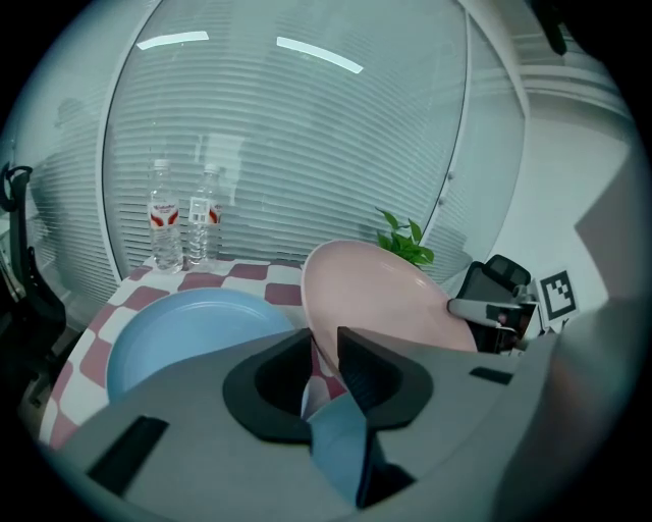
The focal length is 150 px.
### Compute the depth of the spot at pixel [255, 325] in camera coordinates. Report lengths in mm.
213

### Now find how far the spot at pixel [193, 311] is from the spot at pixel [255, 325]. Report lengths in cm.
10.4

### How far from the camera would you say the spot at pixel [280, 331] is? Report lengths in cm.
20.6

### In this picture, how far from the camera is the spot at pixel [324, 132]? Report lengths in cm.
31.5

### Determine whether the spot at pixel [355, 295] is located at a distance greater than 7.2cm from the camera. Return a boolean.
true

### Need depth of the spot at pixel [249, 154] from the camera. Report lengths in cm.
29.3

